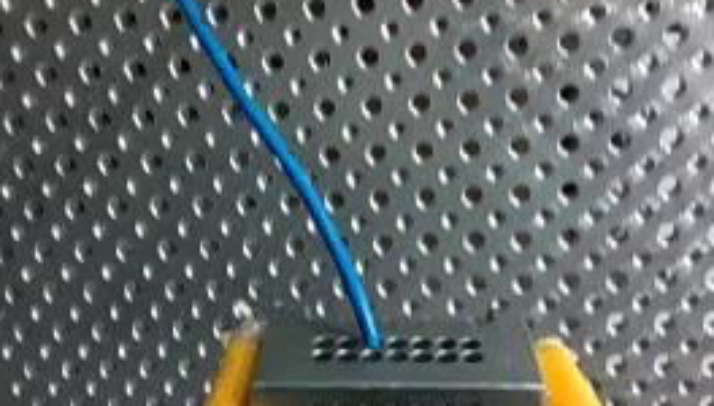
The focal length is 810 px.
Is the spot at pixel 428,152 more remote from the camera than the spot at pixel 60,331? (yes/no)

no

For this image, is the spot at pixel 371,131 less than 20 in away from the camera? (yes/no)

yes

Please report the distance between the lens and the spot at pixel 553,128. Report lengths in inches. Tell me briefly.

About 13.1 in.

